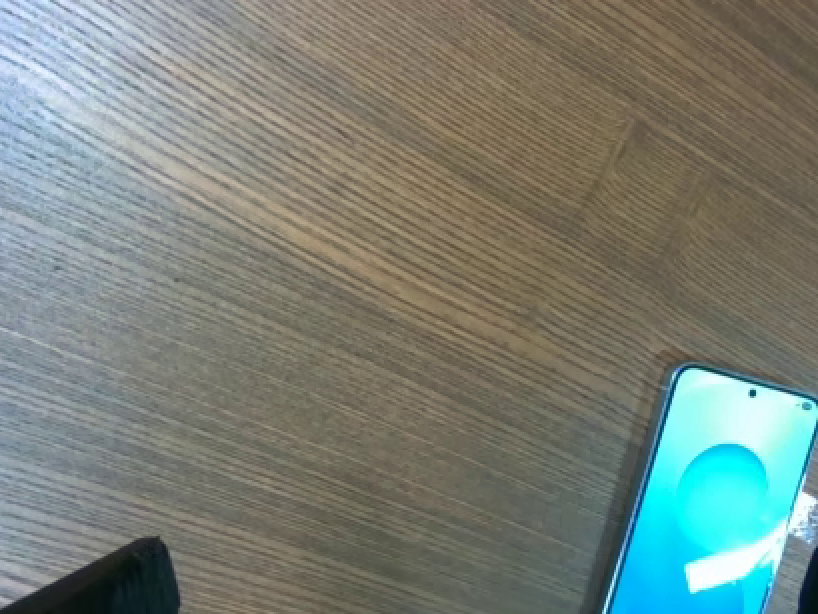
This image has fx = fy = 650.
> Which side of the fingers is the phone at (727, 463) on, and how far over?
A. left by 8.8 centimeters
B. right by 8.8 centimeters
B.
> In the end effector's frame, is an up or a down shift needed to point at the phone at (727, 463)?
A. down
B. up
A.
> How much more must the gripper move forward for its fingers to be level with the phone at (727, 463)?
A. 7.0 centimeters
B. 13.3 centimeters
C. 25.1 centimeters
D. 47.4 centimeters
B.
